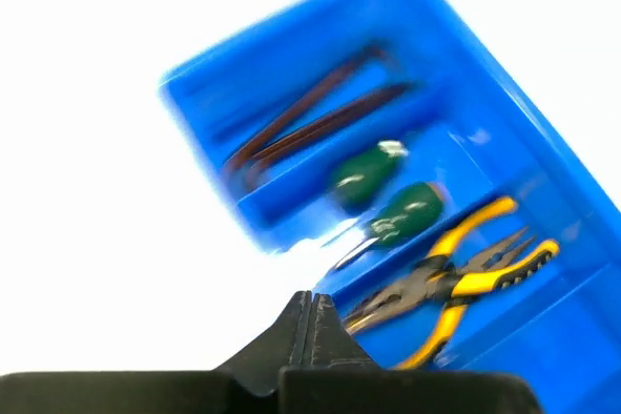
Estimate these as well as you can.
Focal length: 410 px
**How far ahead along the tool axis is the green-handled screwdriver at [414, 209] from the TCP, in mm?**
129 millimetres.

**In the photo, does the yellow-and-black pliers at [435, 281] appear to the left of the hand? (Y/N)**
N.

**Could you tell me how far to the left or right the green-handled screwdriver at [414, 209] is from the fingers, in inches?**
Right by 2.6 inches.

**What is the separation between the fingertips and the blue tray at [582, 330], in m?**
0.255 metres.

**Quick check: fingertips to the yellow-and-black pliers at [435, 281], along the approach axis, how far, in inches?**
3.5 inches.

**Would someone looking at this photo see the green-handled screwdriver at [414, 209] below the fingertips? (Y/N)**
N.

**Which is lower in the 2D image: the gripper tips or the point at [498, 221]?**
The gripper tips.

